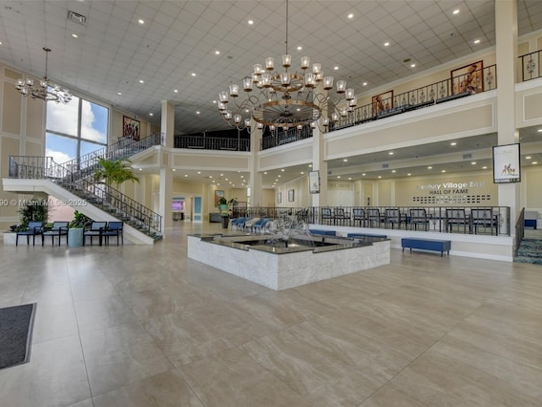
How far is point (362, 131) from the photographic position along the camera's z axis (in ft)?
34.0

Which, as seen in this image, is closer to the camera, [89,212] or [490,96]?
[490,96]

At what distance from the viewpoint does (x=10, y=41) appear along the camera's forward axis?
940cm

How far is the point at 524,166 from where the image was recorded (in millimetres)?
12365

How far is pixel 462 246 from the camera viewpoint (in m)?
7.47

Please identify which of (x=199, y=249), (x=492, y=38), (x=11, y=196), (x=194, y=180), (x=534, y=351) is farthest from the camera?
(x=194, y=180)

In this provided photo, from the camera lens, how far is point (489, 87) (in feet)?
29.0

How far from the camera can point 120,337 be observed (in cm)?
264

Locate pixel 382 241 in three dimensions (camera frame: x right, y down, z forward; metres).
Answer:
(2.53, 0.86, 6.10)

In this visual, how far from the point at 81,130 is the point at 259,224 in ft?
34.7

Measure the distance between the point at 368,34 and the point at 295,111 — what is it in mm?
4599

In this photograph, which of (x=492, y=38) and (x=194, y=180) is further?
(x=194, y=180)

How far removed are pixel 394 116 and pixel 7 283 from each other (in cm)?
1093

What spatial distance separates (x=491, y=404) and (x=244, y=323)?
6.97 feet

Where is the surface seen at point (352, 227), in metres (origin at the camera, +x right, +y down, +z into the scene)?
(3.06, 0.91, 10.06)

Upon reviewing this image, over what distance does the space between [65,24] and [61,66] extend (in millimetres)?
3423

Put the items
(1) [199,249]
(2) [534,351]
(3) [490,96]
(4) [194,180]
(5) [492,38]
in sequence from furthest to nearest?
(4) [194,180]
(5) [492,38]
(3) [490,96]
(1) [199,249]
(2) [534,351]

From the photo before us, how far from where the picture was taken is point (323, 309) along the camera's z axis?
135 inches

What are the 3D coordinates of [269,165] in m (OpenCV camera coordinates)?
(-0.08, -2.06, 14.62)

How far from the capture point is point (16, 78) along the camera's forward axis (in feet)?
37.8

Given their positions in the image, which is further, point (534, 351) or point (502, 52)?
point (502, 52)

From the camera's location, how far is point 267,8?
7.42m

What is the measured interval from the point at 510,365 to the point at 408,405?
1161mm
